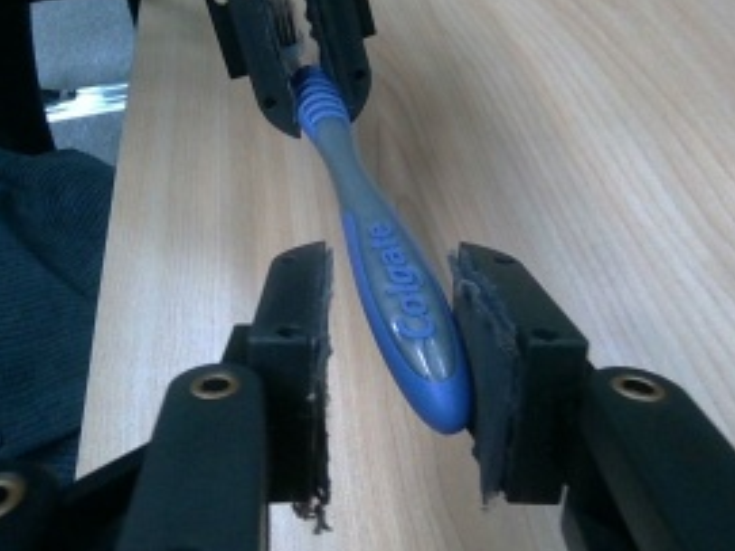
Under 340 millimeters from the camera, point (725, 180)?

Yes.

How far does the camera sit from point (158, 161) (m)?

Somewhere near 0.270 meters.

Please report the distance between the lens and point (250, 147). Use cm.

Point (250, 147) sits about 27.0 centimeters away.

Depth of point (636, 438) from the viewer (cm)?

About 6.6 centimeters.

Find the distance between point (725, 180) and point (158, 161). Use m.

Somewhere around 0.240 meters.

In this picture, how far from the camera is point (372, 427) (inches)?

Its depth is about 7.4 inches.

